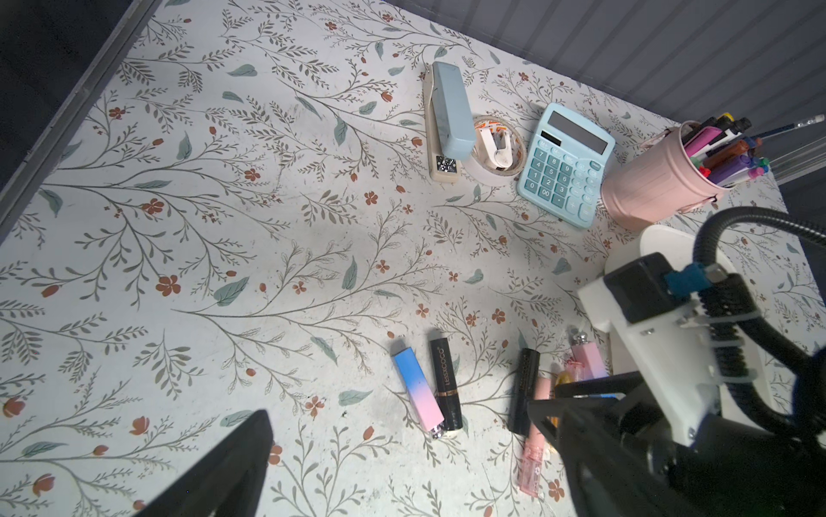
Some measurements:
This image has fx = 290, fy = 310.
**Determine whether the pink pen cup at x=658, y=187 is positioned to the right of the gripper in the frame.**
yes

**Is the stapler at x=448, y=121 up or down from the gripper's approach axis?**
up

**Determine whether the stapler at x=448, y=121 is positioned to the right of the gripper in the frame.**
yes

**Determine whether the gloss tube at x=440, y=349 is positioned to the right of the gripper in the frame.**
yes

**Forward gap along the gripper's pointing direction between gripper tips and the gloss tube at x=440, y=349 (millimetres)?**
approx. 156 millimetres

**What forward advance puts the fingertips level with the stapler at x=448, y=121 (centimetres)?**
approx. 29.2 centimetres

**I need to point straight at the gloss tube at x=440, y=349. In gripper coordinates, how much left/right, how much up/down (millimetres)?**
right 28 millimetres and down 116 millimetres

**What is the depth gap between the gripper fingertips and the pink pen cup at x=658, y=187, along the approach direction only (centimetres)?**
approx. 30.9 centimetres

